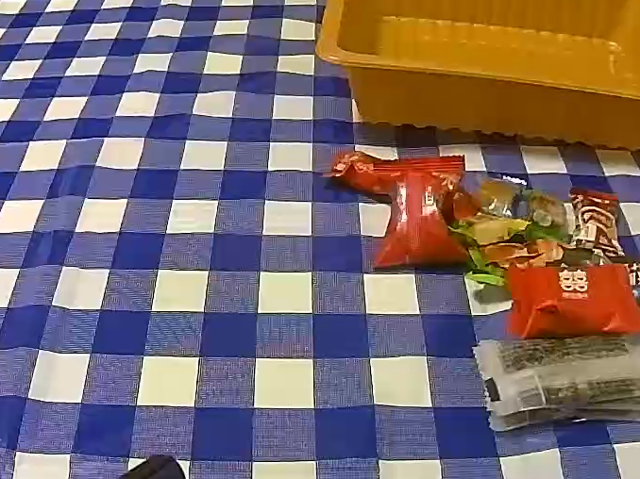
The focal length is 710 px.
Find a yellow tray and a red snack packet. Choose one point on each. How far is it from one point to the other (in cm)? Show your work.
Yellow tray: pixel (444, 37), depth ≈ 55.9 cm
Red snack packet: pixel (559, 301), depth ≈ 33.9 cm
Offset in the image plane ≈ 22.1 cm
Depth offset = 55.9 - 33.9 = 22.0 cm
Straight-line distance = √(offset in the image plane² + depth offset²) = √(22.1² + 22.0²) = 31.2 cm
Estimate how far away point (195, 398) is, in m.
0.314
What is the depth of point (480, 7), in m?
0.565
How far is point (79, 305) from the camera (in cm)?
33.8
